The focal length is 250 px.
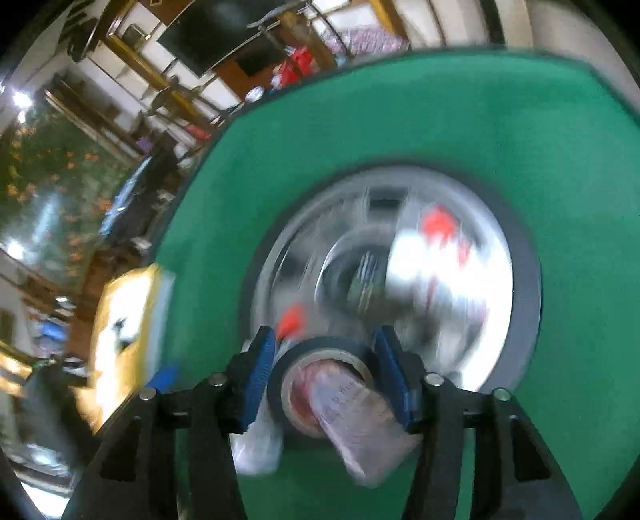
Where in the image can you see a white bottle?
(256,440)

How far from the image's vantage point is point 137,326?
10.16 inches

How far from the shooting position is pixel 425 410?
65mm

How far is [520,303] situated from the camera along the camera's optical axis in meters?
0.11

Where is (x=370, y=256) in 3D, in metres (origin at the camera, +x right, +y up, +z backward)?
(0.034, 0.011, -0.171)

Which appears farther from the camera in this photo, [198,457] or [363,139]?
[363,139]

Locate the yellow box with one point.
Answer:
[124,320]

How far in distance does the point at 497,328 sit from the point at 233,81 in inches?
102.07

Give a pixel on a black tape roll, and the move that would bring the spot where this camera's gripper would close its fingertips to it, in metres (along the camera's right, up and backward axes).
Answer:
[324,360], offset (0.001, -0.007, 0.013)

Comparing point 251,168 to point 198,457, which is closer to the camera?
point 198,457

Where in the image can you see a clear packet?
[360, 424]

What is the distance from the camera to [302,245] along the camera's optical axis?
8.14 inches

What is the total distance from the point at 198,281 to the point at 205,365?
10.5 cm

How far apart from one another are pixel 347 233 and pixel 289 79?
1.88m

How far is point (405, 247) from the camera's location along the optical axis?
0.16 metres

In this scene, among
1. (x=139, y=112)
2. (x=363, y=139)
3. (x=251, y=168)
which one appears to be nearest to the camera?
(x=363, y=139)

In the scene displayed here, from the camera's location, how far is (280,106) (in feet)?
1.29

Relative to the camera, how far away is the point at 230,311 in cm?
22.0

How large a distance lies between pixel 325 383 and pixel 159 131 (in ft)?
11.61

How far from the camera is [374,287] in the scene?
160mm

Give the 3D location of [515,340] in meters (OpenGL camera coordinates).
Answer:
(0.109, -0.039, -0.103)
